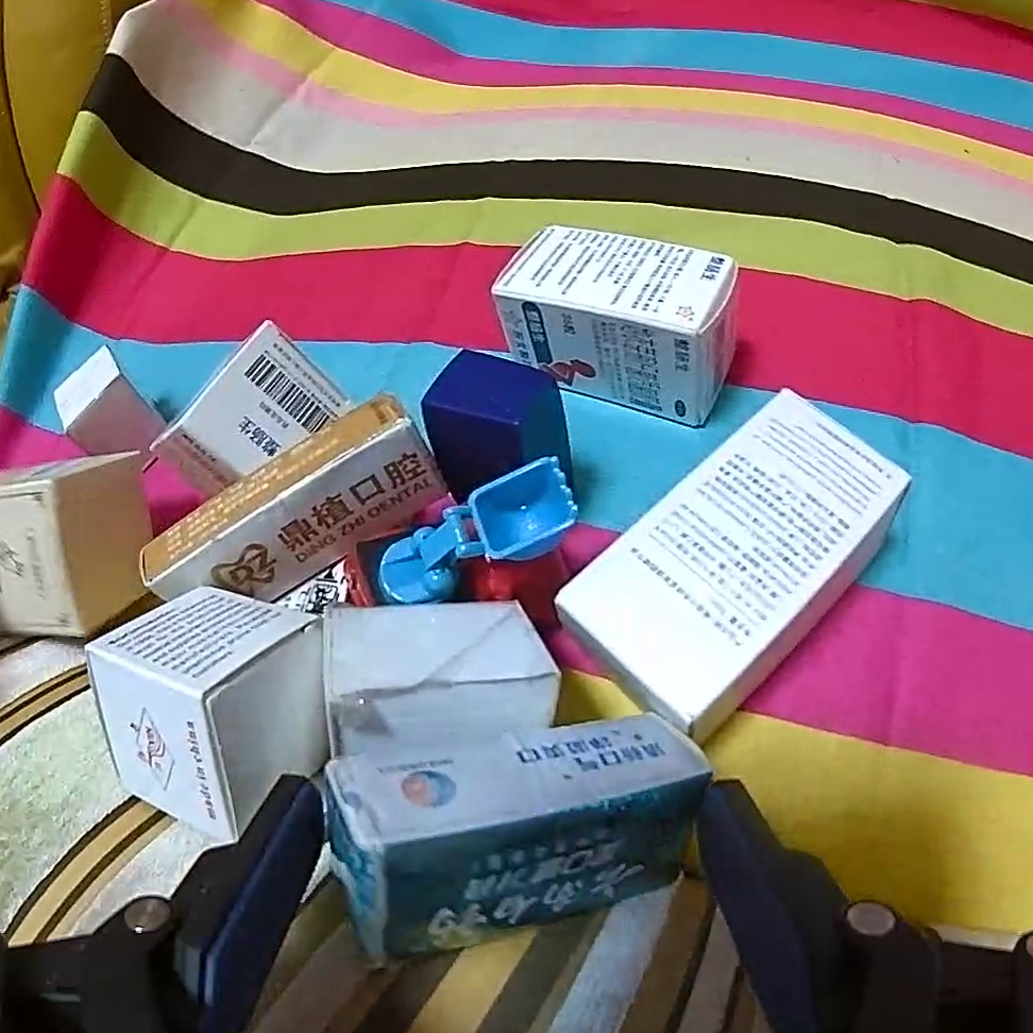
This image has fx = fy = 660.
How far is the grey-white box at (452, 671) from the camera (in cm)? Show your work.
Physical size ≈ 4.3 cm
Opposite edges: (326, 684), (554, 661)
Size in the image = √((554 − 326)² + (684 − 661)²) = 229 px
Distance from the camera = focal length × physical size / size in the image = 660 × 4.3 / 229 = 12.4 cm
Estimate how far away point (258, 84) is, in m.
0.308
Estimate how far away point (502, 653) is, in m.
0.126
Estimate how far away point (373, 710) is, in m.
0.115
